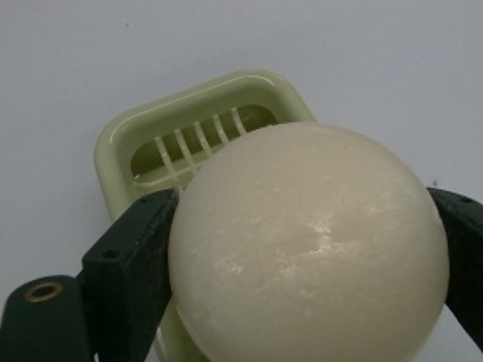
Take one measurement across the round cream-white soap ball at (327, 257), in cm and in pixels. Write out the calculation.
Real size ≈ 6.0 cm
Opposite edges: (170, 257), (446, 257)
Apparent size = 446 − 170 = 276 px
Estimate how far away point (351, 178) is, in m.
0.077
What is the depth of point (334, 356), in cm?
6.8
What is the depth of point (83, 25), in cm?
20.5
